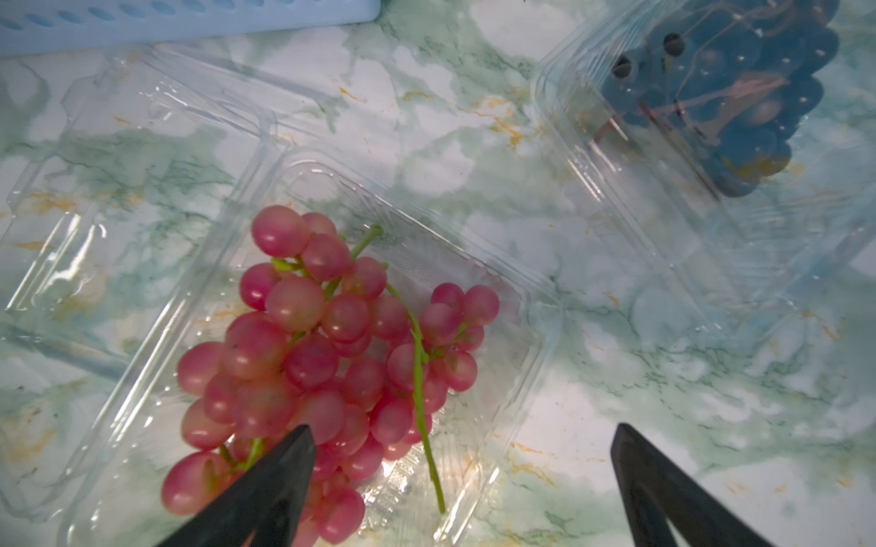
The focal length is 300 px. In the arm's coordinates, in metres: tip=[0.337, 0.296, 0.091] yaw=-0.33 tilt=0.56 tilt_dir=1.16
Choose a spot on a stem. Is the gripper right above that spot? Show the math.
Stem: pixel (418, 333)
Spot straight below the gripper: (450, 394)
Error right in the picture ≈ -0.014 m
Error up in the picture ≈ 0.027 m
Picture right, in the arm's axes = (cos(yaw), sin(yaw)) = (cos(-0.33), sin(-0.33)) = (0.946, -0.324)
Picture up, in the arm's axes = (-sin(yaw), cos(yaw)) = (0.324, 0.946)
Move = error right · picture right + error up · picture up = -0.014 · (0.946, -0.324) + 0.027 · (0.324, 0.946) = (-0.004, 0.030) m
Target = tip + move = (0.337, 0.296) + (-0.004, 0.030) = (0.333, 0.326) m
Distance to move = √((-0.004)² + 0.030²) = 0.030 m
Lined up (within 0.02 m)? 0.030 ≥ 0.02, so no
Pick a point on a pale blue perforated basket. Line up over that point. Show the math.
Pale blue perforated basket: pixel (199, 18)
Spot straight below the gripper: (450, 394)
Error right in the picture ≈ -0.137 m
Error up in the picture ≈ 0.180 m
Picture right, in the arm's axes = (cos(yaw), sin(yaw)) = (cos(-0.33), sin(-0.33)) = (0.946, -0.324)
Picture up, in the arm's axes = (-sin(yaw), cos(yaw)) = (0.324, 0.946)
Move = error right · picture right + error up · picture up = -0.137 · (0.946, -0.324) + 0.180 · (0.324, 0.946) = (-0.071, 0.215) m
Target = tip + move = (0.337, 0.296) + (-0.071, 0.215) = (0.266, 0.511) m
Distance to move = √((-0.071)² + 0.215²) = 0.226 m
Lined up before the move (within 0.02 m)? 0.226 ≥ 0.02, so no
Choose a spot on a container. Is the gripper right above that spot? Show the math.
Container: pixel (719, 162)
Spot straight below the gripper: (450, 394)
Error right in the picture ≈ 0.151 m
Error up in the picture ≈ 0.114 m
Picture right, in the arm's axes = (cos(yaw), sin(yaw)) = (cos(-0.33), sin(-0.33)) = (0.946, -0.324)
Picture up, in the arm's axes = (-sin(yaw), cos(yaw)) = (0.324, 0.946)
Move = error right · picture right + error up · picture up = 0.151 · (0.946, -0.324) + 0.114 · (0.324, 0.946) = (0.180, 0.059) m
Target = tip + move = (0.337, 0.296) + (0.180, 0.059) = (0.517, 0.355) m
Distance to move = √(0.180² + 0.059²) = 0.189 m
Lined up (within 0.02 m)? 0.189 ≥ 0.02, so no
